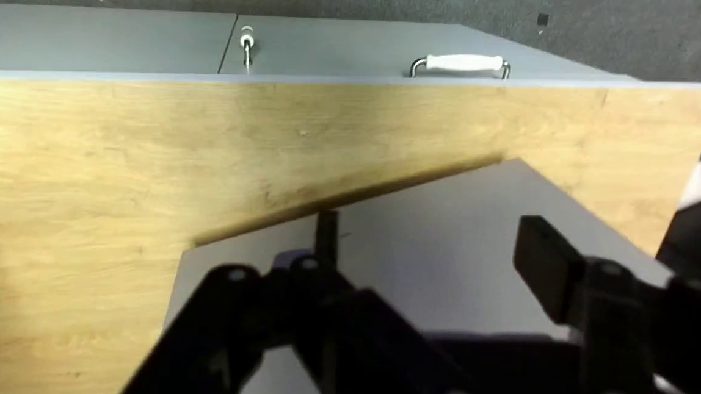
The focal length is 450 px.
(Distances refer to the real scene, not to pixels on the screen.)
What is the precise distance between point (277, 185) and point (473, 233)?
0.21 metres

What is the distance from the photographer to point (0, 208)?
448mm

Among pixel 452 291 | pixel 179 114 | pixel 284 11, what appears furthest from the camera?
pixel 284 11

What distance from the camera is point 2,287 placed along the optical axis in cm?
49.3

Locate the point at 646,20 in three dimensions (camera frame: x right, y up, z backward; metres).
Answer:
(0.835, 0.500, -1.292)

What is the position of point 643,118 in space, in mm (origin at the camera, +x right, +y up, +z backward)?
(323, 87, -504)

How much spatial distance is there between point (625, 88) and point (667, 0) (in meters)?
1.08

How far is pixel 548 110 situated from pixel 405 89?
0.16 m

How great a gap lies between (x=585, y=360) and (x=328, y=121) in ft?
1.30

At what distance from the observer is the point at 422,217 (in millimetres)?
419

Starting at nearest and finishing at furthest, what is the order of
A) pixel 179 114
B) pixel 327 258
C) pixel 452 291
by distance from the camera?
pixel 327 258
pixel 452 291
pixel 179 114

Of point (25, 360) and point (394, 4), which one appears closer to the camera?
point (25, 360)

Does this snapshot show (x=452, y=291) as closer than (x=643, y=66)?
Yes

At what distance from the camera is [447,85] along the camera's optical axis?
1.484ft

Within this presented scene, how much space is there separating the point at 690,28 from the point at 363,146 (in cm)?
136.5

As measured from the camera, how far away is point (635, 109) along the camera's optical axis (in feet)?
1.63

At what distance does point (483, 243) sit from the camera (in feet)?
1.24

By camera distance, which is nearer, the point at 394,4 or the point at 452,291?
the point at 452,291

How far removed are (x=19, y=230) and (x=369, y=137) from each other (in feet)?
1.25

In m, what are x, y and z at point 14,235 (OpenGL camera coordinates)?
(-0.356, -0.041, -0.466)

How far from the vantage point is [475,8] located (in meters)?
1.20

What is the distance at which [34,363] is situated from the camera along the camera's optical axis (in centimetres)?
56.1

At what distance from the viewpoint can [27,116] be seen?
0.41 metres
